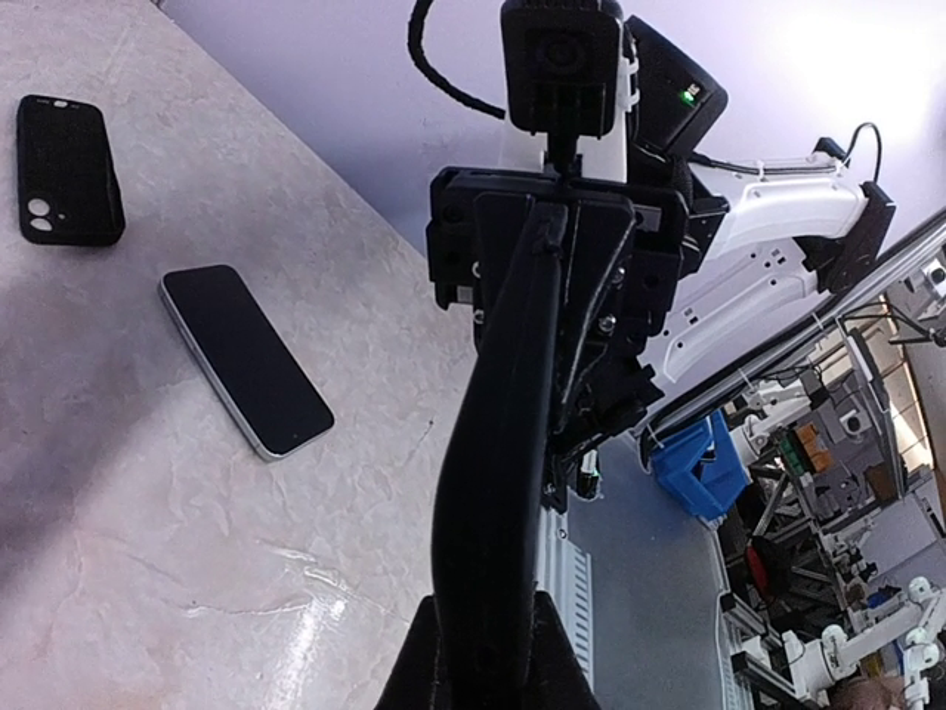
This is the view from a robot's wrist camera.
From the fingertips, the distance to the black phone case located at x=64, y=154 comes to 39.2 cm.
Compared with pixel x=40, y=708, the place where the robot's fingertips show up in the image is higher.
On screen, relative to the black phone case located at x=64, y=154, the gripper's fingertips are lower.
